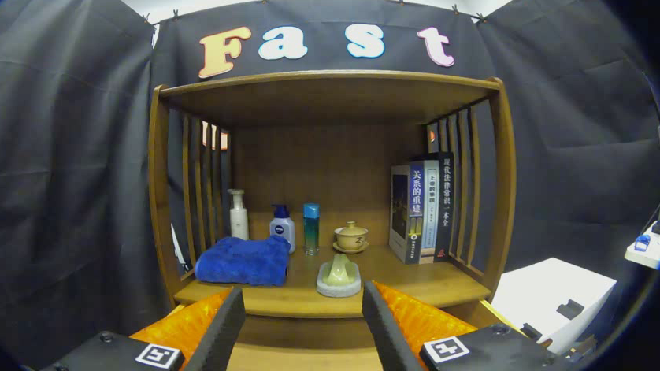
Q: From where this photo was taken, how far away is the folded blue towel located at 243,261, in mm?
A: 428
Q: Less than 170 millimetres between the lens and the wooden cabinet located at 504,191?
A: No
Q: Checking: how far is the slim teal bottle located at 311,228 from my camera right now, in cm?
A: 64.2
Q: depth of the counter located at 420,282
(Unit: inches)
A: 17.4
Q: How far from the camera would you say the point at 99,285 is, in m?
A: 0.597
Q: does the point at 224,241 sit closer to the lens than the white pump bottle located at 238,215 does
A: Yes
